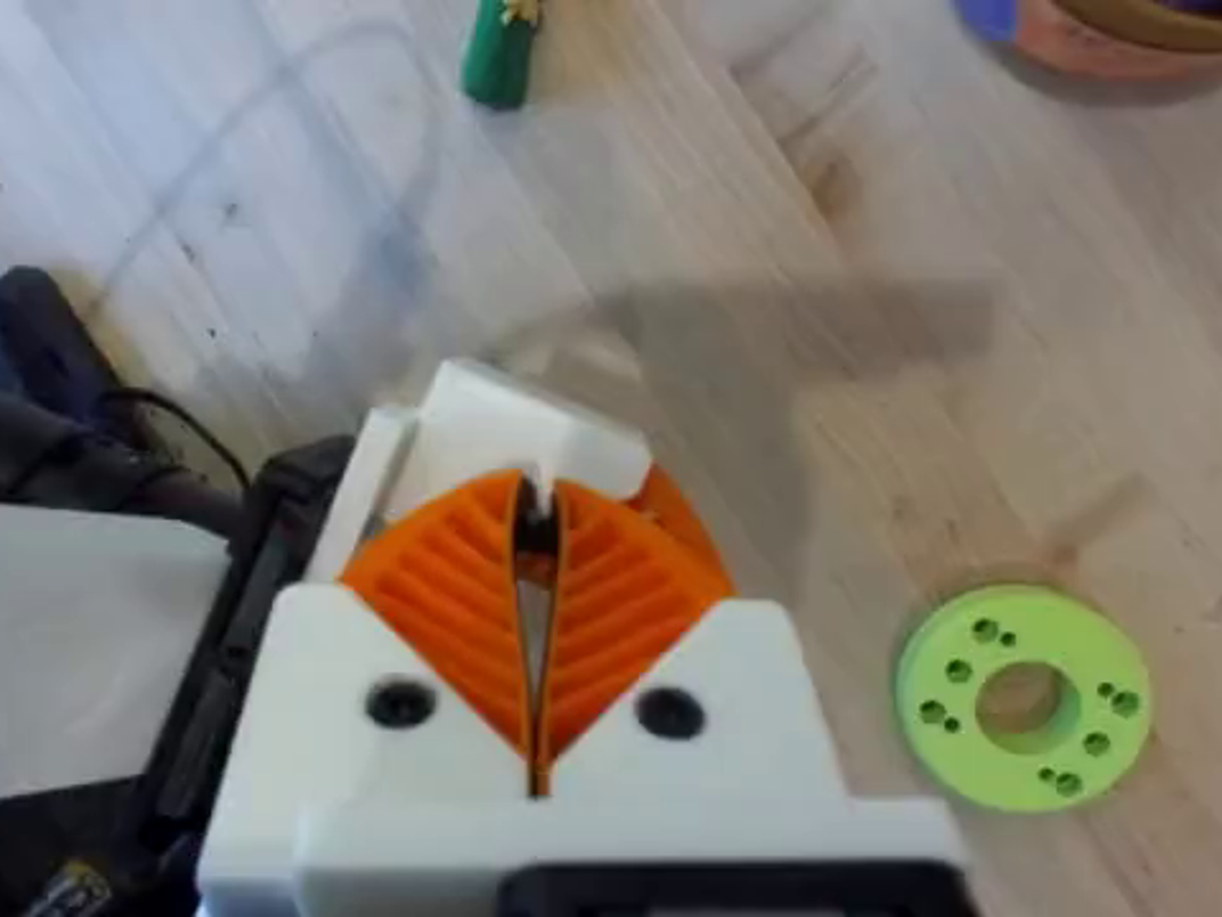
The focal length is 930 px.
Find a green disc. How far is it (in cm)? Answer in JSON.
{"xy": [1042, 767], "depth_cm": 35.6}
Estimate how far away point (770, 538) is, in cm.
37.9
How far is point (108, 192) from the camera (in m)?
0.407
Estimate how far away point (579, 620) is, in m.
0.133
